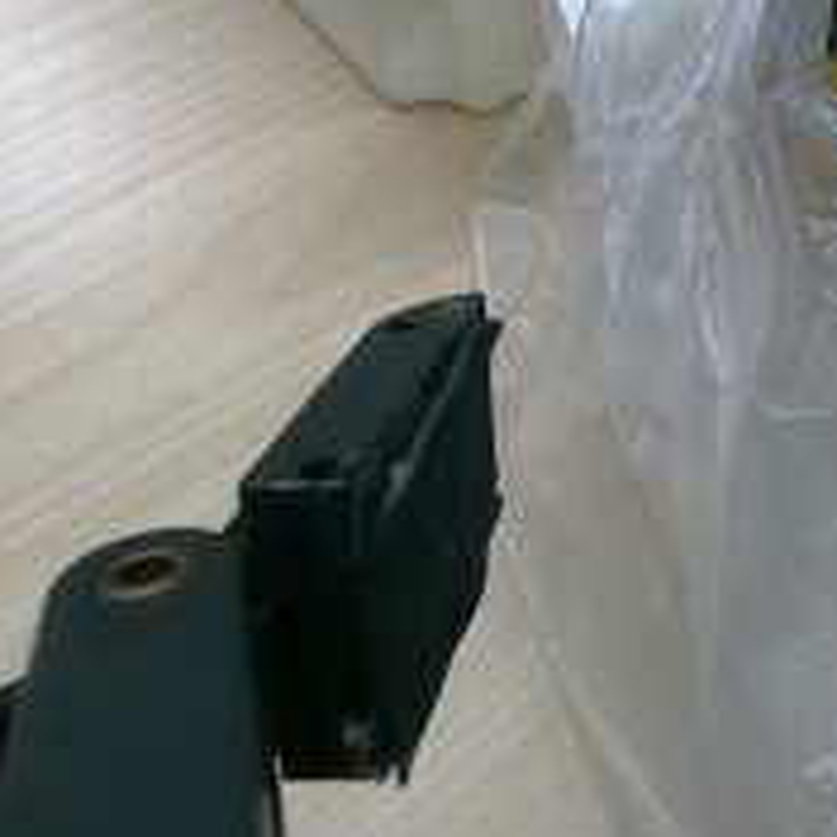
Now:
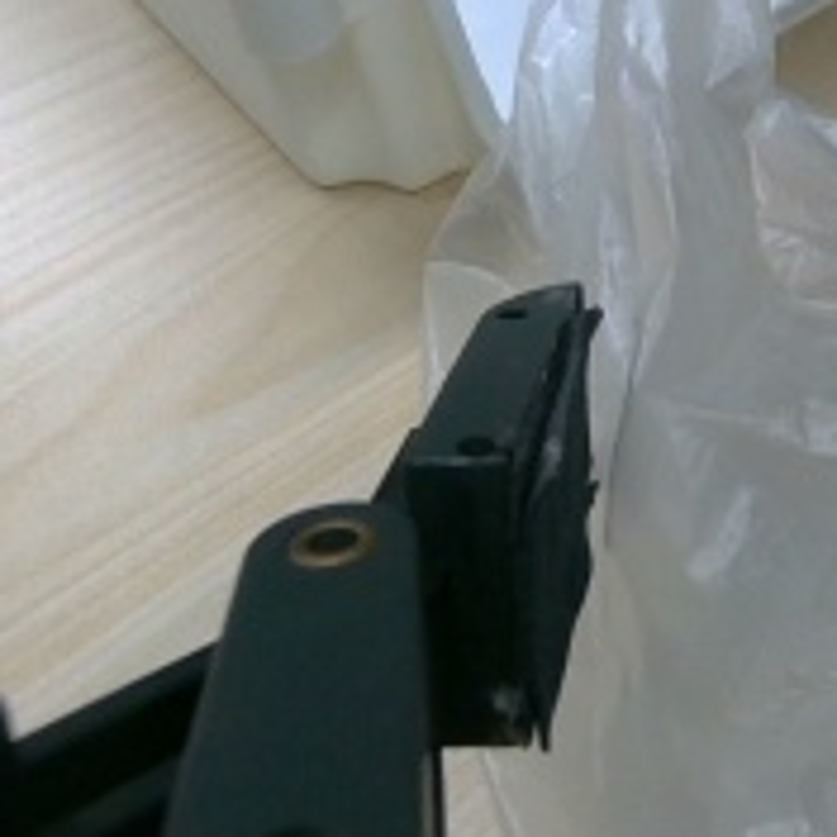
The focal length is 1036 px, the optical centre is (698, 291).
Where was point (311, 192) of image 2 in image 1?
[380, 107]
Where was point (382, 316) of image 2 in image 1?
[447, 224]
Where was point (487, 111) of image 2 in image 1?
[559, 41]
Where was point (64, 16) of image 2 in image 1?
out of view
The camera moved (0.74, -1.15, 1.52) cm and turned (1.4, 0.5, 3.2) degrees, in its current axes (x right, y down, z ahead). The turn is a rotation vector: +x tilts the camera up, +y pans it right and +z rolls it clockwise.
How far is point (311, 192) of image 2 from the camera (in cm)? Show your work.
Same point in image 1: (380, 107)
Lens distortion: small
Corrected for the turn = (380, 107) rotated by (-1.4, -0.5, -3.2) degrees = (362, 151)
Disparity in x = 362 - 311 = 51 px
Pixels from centre = 362 - 698 = -336 px
Depth = (focal length * move right - pixels from centre * move ahead) / disparity = (1036 * 0.74 - (-336) * 1.52) / 51 = (766.64 - (-510.72)) / 51 = 1277.36 / 51 = 25.0 cm
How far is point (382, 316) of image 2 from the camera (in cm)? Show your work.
Same point in image 1: (447, 224)
Lens distortion: small
Corrected for the turn = (447, 224) rotated by (-1.4, -0.5, -3.2) degrees = (435, 264)
Disparity in x = 435 - 382 = 53 px
Pixels from centre = 435 - 698 = -263 px
Depth = (focal length * move right - pixels from centre * move ahead) / disparity = (1036 * 0.74 - (-263) * 1.52) / 53 = (766.64 - (-399.76)) / 53 = 1166.4 / 53 = 22.0 cm
